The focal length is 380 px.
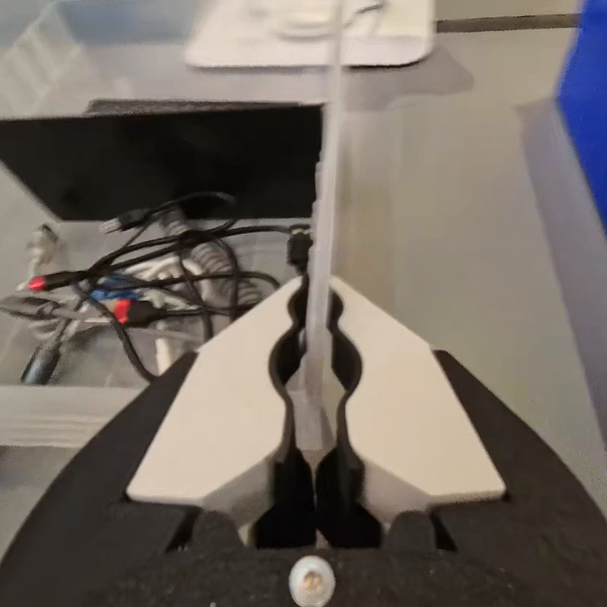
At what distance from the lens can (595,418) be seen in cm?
16.7

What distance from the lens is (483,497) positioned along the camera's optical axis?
6.1 cm

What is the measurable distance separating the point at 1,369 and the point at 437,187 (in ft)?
0.923

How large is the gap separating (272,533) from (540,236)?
217mm

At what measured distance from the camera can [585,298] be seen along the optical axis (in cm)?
20.0

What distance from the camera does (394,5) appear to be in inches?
15.42

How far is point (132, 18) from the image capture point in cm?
29.3

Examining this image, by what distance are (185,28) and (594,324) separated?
1.108 feet

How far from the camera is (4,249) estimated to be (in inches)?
9.09

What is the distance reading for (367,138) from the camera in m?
0.293

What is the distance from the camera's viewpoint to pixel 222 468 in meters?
0.068

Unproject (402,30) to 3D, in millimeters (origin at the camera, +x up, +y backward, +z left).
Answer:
(253, -364, -94)

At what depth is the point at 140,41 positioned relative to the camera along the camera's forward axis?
12.07 inches

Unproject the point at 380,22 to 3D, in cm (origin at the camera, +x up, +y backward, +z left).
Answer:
(26.7, -37.6, -7.5)

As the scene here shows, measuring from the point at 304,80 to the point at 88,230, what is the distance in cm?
21.6

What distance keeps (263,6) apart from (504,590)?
34.5 cm

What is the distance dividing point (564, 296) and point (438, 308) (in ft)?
0.223

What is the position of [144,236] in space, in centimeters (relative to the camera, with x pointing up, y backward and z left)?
(4.2, -25.4, 10.1)
